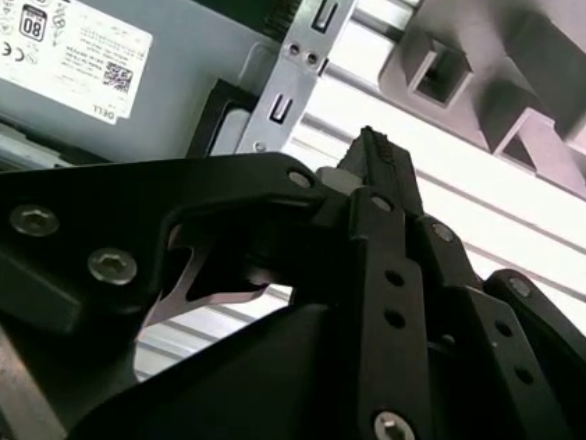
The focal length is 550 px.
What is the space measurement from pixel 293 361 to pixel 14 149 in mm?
193

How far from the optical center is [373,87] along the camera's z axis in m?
0.37

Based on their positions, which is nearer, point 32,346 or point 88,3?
point 32,346

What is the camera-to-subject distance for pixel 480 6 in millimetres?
325

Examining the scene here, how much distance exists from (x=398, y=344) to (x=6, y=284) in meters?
0.05

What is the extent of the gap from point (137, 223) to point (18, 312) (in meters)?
0.02

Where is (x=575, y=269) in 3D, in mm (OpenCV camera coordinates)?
(232, 41, 435)

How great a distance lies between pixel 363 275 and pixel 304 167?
38 mm

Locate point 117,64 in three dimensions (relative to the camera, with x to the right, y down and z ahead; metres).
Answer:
(-0.066, -0.059, 0.212)

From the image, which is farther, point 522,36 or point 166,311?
point 522,36

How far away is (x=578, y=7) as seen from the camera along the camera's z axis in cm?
31.7

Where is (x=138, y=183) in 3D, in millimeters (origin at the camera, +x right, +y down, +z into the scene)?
(-26, -6, 95)

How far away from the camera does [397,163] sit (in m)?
0.15

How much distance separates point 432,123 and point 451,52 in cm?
5.8

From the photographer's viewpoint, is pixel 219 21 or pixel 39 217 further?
pixel 219 21

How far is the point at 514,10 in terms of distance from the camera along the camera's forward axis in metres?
0.32

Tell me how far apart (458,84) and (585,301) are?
253mm

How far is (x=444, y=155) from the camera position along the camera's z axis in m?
0.39

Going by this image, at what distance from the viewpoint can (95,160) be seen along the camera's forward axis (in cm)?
23.3

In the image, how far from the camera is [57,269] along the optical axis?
7.4cm

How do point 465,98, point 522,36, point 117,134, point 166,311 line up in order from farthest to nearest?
1. point 465,98
2. point 522,36
3. point 117,134
4. point 166,311

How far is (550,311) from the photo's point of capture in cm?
11.1

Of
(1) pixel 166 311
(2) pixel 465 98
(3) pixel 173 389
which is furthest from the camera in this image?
(2) pixel 465 98
